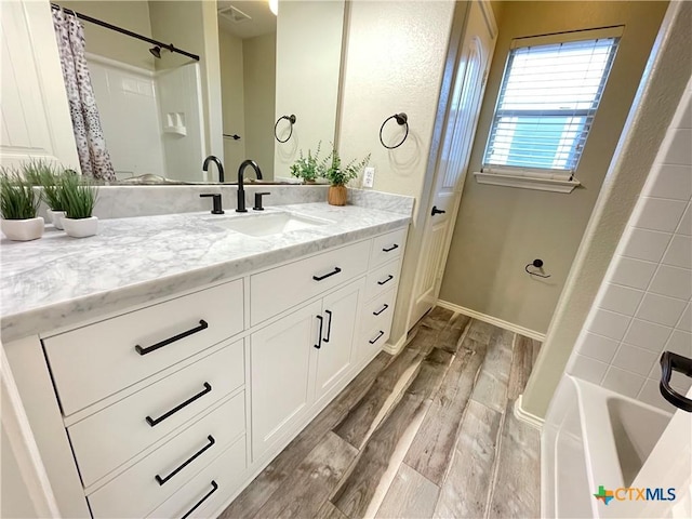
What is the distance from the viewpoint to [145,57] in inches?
35.8

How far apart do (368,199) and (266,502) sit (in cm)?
152

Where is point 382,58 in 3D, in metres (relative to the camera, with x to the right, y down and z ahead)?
(0.20, -1.09, 1.53)

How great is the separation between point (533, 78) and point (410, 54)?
3.40 ft

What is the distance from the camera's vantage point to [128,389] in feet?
1.94

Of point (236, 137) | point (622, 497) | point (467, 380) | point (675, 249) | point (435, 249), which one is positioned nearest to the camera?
point (622, 497)

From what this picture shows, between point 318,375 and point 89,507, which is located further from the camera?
point 318,375

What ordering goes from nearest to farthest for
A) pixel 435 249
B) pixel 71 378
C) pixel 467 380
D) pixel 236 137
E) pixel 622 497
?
pixel 71 378
pixel 622 497
pixel 236 137
pixel 467 380
pixel 435 249

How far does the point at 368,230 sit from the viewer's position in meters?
1.24

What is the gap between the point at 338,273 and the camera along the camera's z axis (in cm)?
116

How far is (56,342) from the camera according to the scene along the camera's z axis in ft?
1.58

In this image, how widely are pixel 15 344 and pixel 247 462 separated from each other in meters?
0.84

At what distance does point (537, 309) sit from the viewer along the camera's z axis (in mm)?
2148

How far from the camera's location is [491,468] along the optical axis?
1.21 meters

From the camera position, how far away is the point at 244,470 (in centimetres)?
101

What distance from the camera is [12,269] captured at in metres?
0.56

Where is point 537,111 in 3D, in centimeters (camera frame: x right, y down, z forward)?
(129, -100, 189)

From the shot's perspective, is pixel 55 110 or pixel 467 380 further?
pixel 467 380

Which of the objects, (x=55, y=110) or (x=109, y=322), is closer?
(x=109, y=322)

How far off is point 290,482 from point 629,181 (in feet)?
5.65

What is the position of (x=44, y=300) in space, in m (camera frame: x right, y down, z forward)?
(-0.50, 0.07, 0.46)

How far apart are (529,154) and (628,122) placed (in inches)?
35.4

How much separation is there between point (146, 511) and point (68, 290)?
63cm
